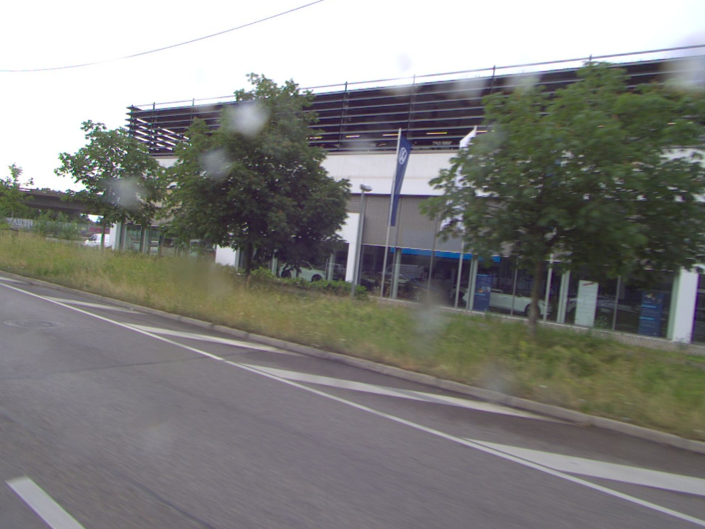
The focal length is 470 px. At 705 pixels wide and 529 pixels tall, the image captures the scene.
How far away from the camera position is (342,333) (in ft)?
30.0

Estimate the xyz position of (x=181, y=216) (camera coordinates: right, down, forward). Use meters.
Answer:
(-5.57, -1.51, 15.16)

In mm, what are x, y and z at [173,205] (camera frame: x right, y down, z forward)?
(-6251, -1955, 16180)

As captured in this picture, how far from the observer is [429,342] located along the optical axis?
9.32m

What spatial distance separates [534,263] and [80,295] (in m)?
11.1

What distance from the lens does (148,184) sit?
71.7 ft

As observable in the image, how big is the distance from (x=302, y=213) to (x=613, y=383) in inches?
421

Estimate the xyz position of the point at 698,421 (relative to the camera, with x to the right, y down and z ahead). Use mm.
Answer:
(4630, 2029, 6323)

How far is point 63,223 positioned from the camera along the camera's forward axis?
4975 centimetres

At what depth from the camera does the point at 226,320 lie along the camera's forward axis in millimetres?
10008

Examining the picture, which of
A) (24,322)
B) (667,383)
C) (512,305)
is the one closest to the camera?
(667,383)

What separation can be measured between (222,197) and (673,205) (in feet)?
40.1

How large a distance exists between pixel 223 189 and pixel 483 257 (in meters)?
8.95

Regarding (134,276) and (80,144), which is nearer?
(134,276)

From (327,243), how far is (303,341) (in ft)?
27.5

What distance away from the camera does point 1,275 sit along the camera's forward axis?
1406 centimetres

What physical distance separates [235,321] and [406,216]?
1926cm

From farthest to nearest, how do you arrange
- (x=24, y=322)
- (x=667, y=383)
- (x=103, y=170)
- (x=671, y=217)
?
(x=103, y=170), (x=671, y=217), (x=24, y=322), (x=667, y=383)

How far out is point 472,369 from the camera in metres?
7.75

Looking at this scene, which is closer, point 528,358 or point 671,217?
point 528,358

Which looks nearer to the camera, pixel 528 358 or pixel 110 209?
pixel 528 358

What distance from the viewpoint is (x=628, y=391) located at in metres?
7.08

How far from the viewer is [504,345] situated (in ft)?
29.3
